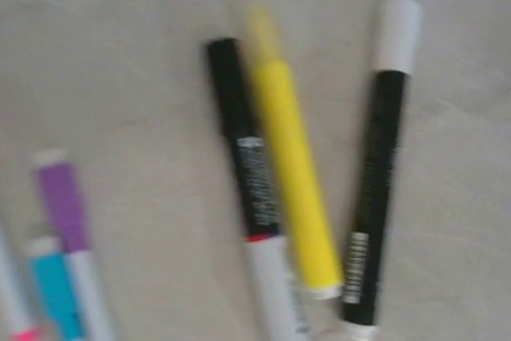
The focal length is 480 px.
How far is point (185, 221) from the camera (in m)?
0.200
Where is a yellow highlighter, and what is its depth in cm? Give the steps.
Position in the image: (307, 225)
Edge pixels: (253, 5), (326, 298)
Apparent size = sqrt((326 - 253)^2 + (298 - 5)^2) = 302 px
True size ≈ 12.8 cm
Depth = focal length * true size / apparent size = 480 * 12.8 / 302 = 20.3 cm
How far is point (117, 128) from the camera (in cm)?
19.6
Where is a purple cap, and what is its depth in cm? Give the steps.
Position in the image: (56, 173)
Edge pixels: (49, 150), (75, 250)
Apparent size = sqrt((75 - 49)^2 + (250 - 150)^2) = 103 px
True size ≈ 4.0 cm
Depth = focal length * true size / apparent size = 480 * 4.0 / 103 = 18.6 cm
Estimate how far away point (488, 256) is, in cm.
21.9
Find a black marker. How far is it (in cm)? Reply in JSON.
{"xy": [402, 12], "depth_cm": 21.2}
